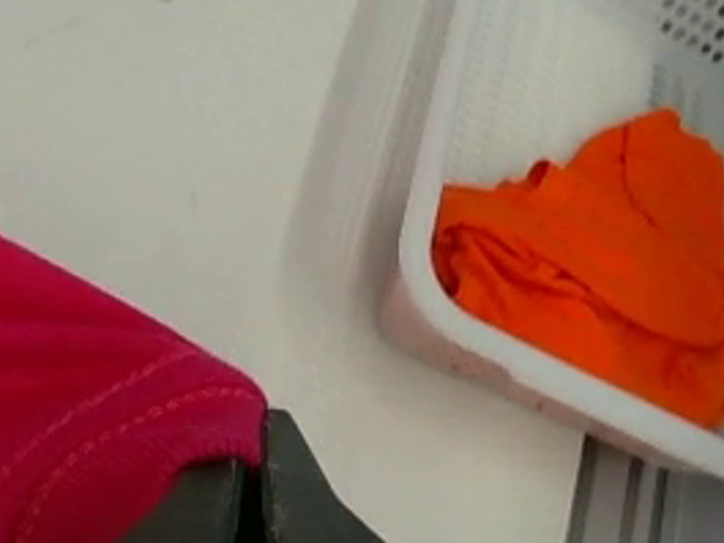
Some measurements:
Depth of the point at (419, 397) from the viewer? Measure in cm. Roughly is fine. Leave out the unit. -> 54
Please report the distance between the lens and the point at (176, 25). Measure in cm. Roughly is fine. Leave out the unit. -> 56
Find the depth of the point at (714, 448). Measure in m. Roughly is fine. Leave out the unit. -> 0.48
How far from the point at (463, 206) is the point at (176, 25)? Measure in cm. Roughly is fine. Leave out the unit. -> 18
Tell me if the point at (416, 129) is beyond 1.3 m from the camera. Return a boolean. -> False
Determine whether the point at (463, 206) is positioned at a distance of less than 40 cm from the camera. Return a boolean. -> False
